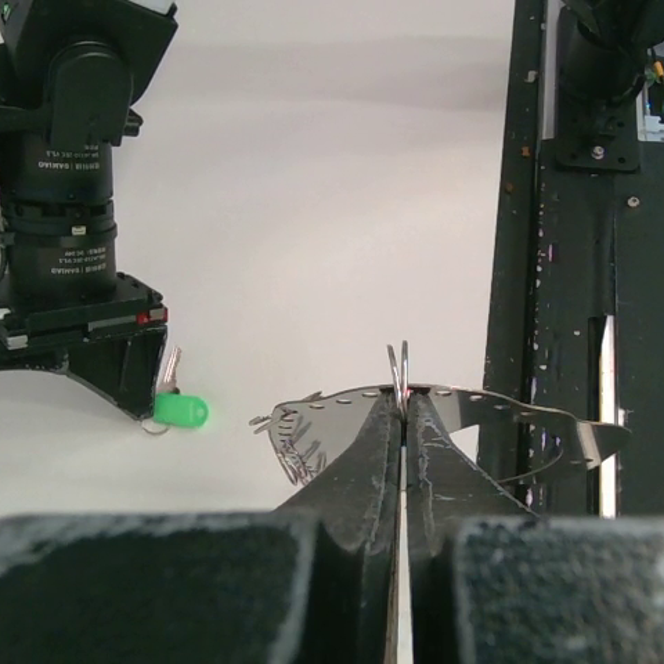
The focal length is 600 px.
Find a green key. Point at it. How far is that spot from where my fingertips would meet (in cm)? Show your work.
Where the fingertips would meet: pixel (405, 405), depth ≈ 14.9 cm
Green key: pixel (181, 408), depth ≈ 41.6 cm
Forward = object depth - fingertip depth = 41.6 - 14.9 = 26.7 cm
Right of the fingertips ≈ -15.9 cm
Down from the fingertips ≈ 3.5 cm
Total distance = sqrt(forward^2 + right^2 + down^2) = sqrt(26.7^2 + (-15.9)^2 + 3.5^2) = 31.3 cm
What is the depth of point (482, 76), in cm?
56.2
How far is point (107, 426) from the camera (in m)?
0.428
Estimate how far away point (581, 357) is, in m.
0.437
